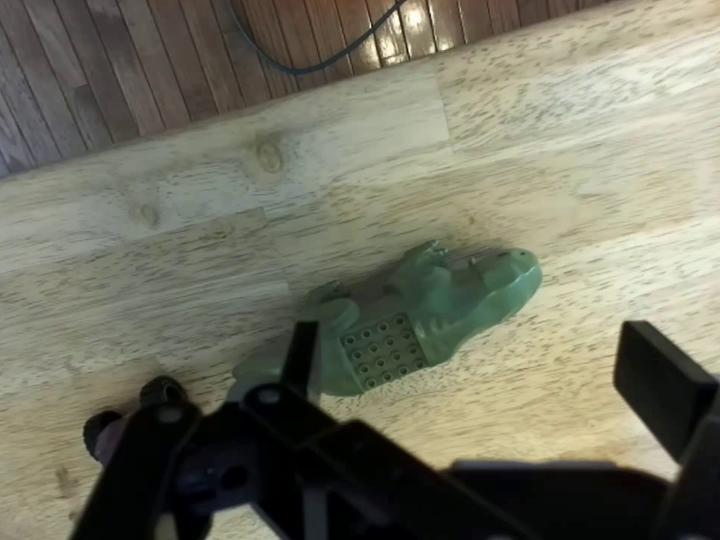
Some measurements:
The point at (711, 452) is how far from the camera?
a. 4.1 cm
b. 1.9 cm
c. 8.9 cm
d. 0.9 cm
c
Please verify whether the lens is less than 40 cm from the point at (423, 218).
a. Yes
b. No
a
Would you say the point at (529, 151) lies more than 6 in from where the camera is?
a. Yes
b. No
a
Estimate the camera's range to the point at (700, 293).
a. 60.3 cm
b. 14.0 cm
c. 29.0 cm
c
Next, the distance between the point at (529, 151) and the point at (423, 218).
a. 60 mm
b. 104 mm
a
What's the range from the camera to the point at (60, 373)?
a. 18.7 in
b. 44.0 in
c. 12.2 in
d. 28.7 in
c
